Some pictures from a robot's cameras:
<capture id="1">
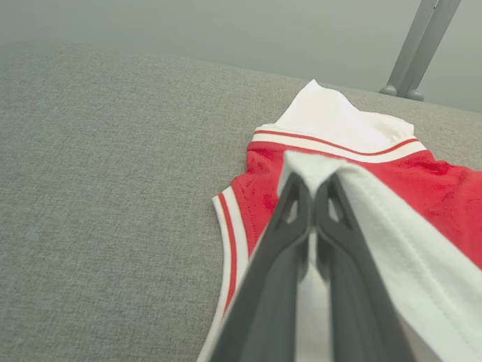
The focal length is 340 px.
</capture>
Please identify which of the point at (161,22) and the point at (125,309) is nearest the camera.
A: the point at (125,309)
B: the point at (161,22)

A: the point at (125,309)

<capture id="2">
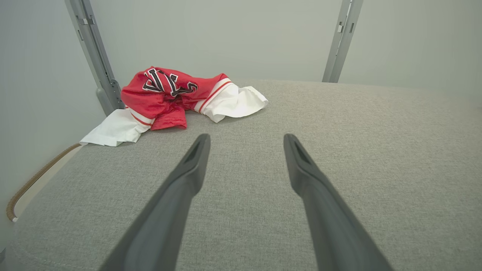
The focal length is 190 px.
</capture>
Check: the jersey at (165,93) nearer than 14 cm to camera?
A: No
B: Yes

A: No

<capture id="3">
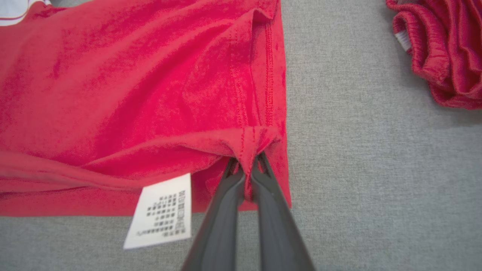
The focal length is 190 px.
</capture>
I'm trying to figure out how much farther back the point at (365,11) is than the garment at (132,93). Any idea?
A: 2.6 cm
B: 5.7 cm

A: 2.6 cm

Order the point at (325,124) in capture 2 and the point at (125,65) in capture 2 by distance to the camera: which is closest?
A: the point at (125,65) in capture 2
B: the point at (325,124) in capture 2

B: the point at (325,124) in capture 2

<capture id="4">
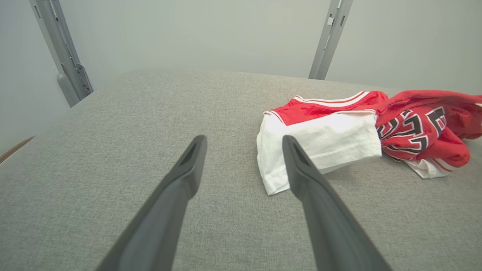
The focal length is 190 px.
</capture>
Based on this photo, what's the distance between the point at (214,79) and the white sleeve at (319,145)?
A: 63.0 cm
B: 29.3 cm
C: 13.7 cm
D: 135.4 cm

B: 29.3 cm

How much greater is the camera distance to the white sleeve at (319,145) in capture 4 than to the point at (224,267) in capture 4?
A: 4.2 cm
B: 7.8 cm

A: 4.2 cm

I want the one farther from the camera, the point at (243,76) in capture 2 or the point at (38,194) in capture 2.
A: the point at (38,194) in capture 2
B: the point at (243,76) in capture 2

B: the point at (243,76) in capture 2

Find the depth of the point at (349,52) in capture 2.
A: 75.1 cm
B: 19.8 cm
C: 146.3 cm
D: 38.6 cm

A: 75.1 cm

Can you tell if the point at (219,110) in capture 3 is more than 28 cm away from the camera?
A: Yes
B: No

B: No

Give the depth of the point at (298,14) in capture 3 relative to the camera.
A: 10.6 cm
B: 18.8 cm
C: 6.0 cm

B: 18.8 cm

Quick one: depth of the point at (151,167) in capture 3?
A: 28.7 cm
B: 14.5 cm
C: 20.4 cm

B: 14.5 cm

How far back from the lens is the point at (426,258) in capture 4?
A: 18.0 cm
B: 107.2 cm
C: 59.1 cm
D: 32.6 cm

A: 18.0 cm

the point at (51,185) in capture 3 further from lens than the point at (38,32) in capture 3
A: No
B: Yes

A: No

